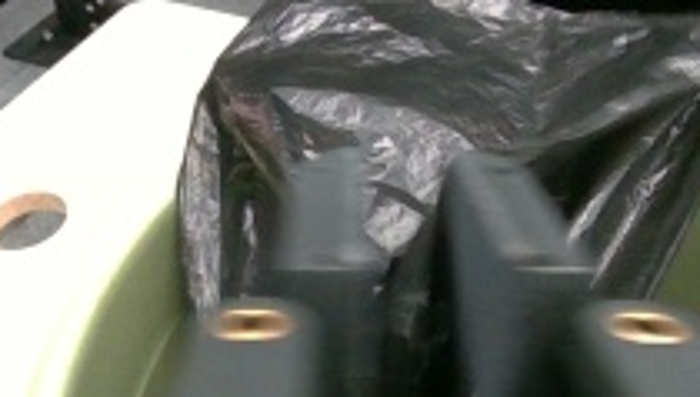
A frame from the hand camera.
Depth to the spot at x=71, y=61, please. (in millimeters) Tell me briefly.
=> Depth: 548 mm.
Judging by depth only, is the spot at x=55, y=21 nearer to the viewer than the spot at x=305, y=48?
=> no
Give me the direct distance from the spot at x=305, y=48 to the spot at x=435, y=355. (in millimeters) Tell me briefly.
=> approx 76 mm
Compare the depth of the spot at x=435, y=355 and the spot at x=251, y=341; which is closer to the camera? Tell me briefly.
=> Looks like the spot at x=251, y=341.
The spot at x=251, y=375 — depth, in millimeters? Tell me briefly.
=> About 64 mm from the camera.
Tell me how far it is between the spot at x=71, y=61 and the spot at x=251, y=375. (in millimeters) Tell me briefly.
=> Somewhere around 540 mm.
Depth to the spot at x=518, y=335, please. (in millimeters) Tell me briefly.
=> About 79 mm.
